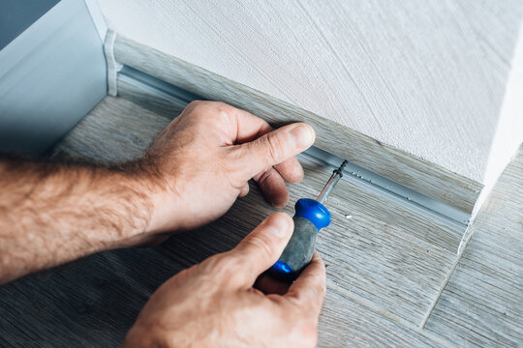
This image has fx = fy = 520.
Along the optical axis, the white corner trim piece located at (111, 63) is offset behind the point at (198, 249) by 9.8 cm.
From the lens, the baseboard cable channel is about 52.7 cm away.
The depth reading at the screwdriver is 42.7 cm.
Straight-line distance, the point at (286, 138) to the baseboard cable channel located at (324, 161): 7.5 cm.
